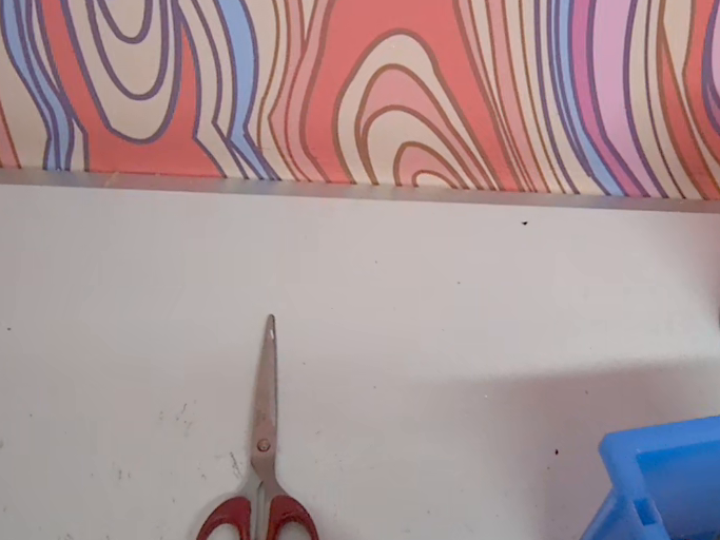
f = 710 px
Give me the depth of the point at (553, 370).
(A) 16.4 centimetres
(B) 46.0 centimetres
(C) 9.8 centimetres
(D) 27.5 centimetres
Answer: B
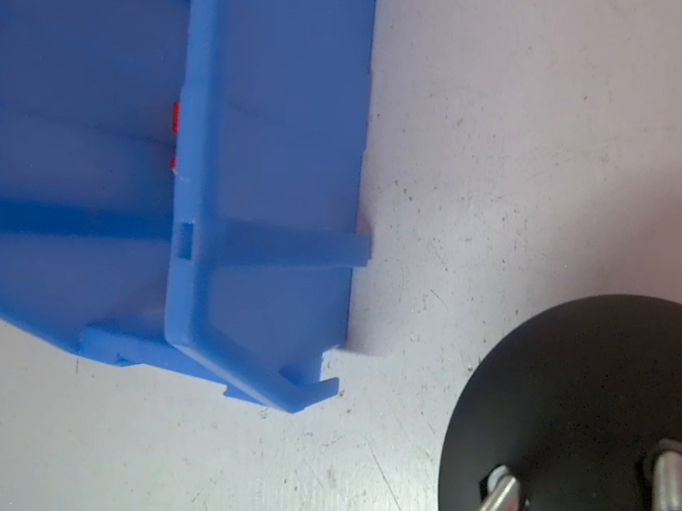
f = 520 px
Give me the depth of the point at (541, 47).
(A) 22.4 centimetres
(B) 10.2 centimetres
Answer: A
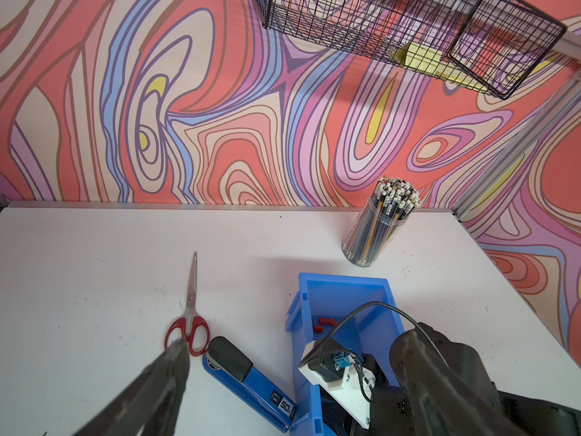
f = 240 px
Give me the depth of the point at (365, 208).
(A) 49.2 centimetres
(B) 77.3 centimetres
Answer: A
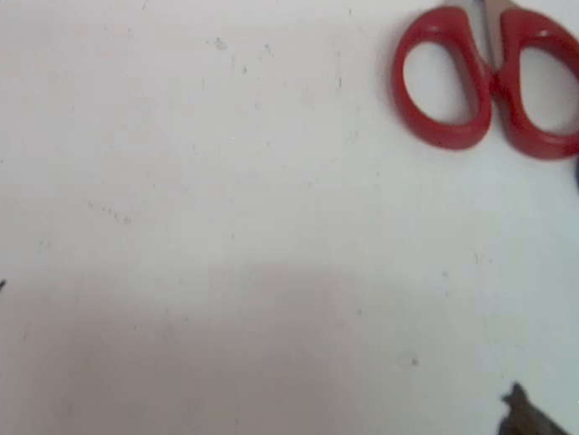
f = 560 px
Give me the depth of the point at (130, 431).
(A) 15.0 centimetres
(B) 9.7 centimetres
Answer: A
